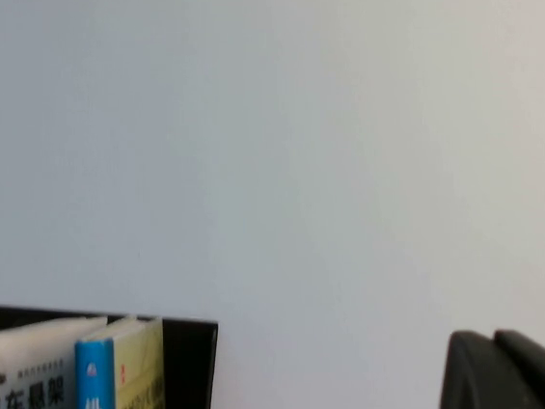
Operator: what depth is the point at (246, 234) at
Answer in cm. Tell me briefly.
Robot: From the lens, the point at (246, 234) is about 59.4 centimeters away.
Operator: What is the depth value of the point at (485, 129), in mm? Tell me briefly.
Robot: The z-distance from the camera to the point at (485, 129) is 597 millimeters.
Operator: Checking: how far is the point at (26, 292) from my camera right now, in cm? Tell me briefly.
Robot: From the viewpoint of this photo, the point at (26, 292) is 58.1 centimeters away.
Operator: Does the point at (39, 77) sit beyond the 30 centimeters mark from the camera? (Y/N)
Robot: Y
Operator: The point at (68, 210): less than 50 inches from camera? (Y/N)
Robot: Y
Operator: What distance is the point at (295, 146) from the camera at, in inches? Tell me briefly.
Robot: The z-distance from the camera to the point at (295, 146) is 23.4 inches.
